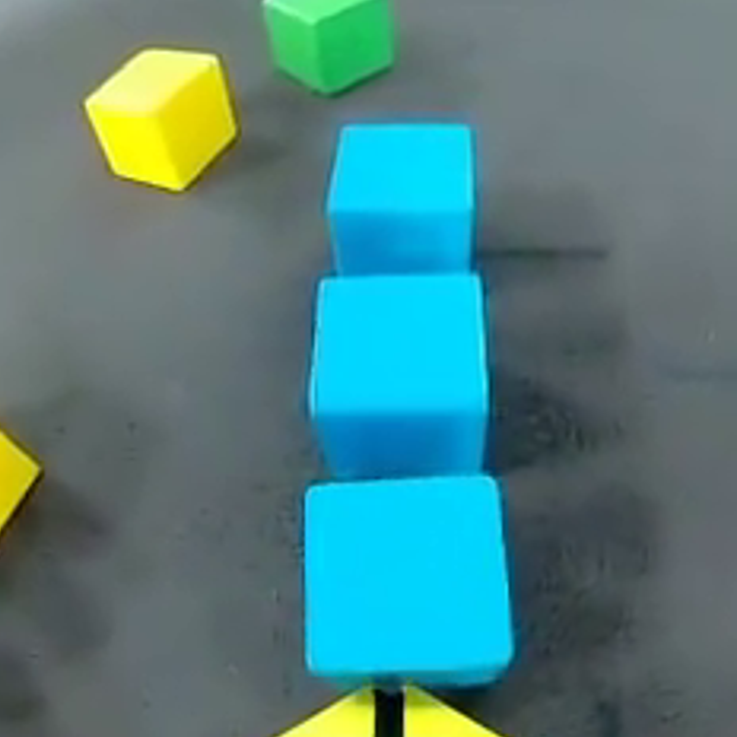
(1) if the fingers only open to 0.069 m, is the blue cube near [405, 554] too wide for them? Format: JSON
Solution: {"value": false}
(2) The blue cube near [405, 554] stays where it is. Does the green cube near [325, 20] need to move up or down in the image to get there? Format: JSON
Solution: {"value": "down"}
(3) Would carrying the green cube near [325, 20] to the blue cube near [405, 554] move it farther from the camera or closer to the camera? Format: JSON
Solution: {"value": "closer"}
